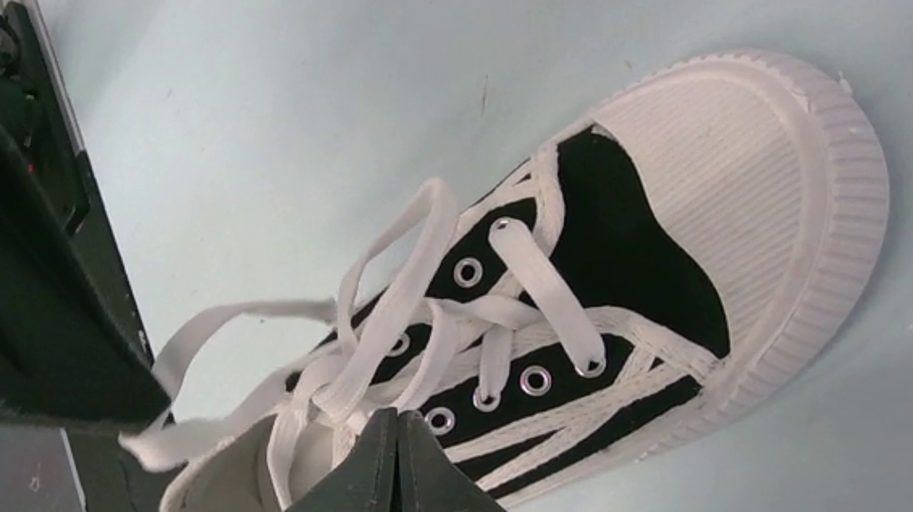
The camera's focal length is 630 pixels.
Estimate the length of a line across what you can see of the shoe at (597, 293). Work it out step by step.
Actual span ≈ 23.4 cm
Endpoints: (164, 498), (883, 158)
Span in pixels = √((883 - 164)² + (498 - 158)²) = 795 px
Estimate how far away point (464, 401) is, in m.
0.18
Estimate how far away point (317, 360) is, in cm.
17.9
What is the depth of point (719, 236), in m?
0.16
